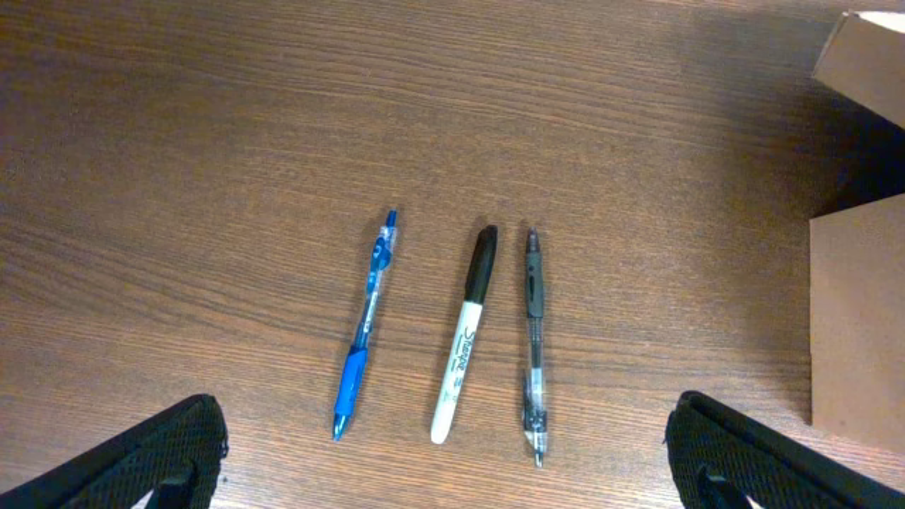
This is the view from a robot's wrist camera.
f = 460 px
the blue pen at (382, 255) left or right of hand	Left
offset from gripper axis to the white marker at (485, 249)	0.8 inches to the right; 2.0 inches down
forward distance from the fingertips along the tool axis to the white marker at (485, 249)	7.5 inches
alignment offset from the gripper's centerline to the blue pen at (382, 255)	1.7 inches to the left; 2.1 inches down
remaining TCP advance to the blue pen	7.3 inches
